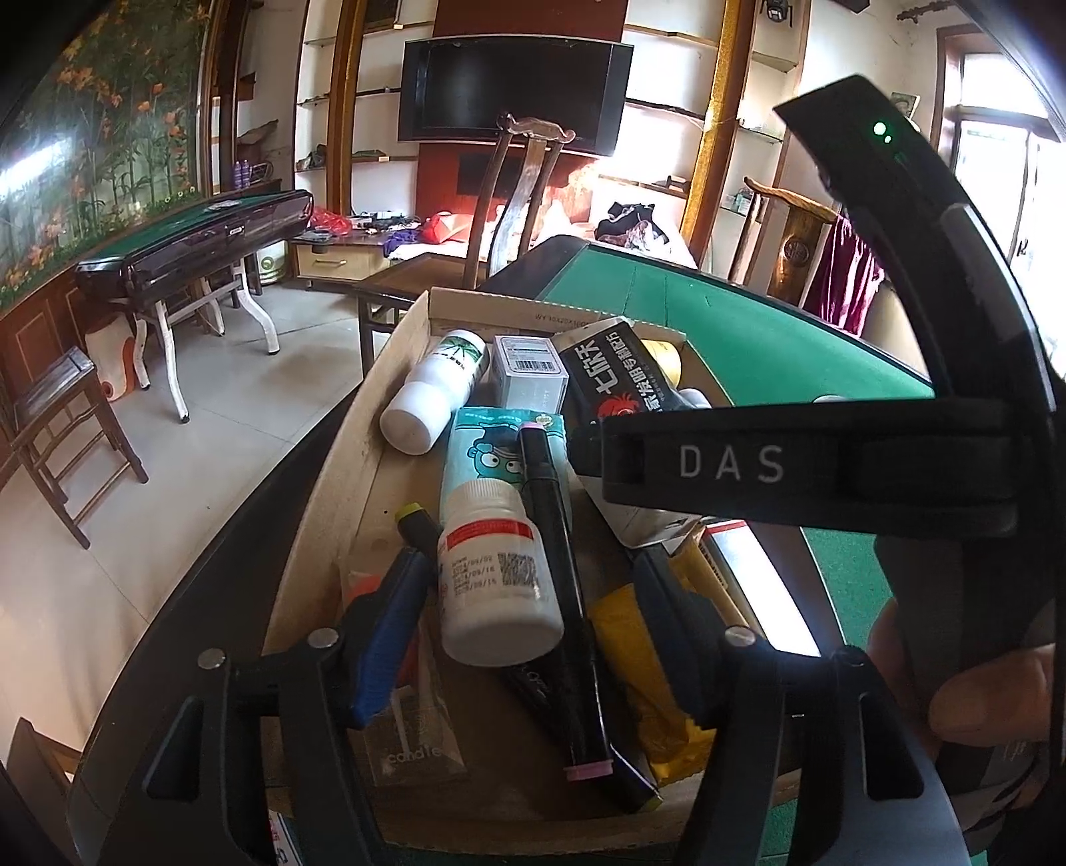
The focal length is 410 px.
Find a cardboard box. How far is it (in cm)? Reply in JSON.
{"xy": [353, 536], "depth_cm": 15.9}
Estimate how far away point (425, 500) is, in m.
0.18
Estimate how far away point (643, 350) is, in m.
0.22
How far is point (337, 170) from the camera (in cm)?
195.2
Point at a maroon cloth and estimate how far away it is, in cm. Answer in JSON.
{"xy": [849, 272], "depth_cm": 90.2}
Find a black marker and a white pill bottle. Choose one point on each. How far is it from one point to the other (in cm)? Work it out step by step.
Black marker: at (571, 659), depth ~ 11.0 cm
White pill bottle: at (501, 617), depth ~ 9.8 cm
Offset in the image plane ~ 2.8 cm
Depth offset = 11.0 - 9.8 = 1.2 cm
Straight-line distance = sqrt(offset in the image plane**2 + depth offset**2) = sqrt(2.8**2 + 1.2**2) = 3.0 cm
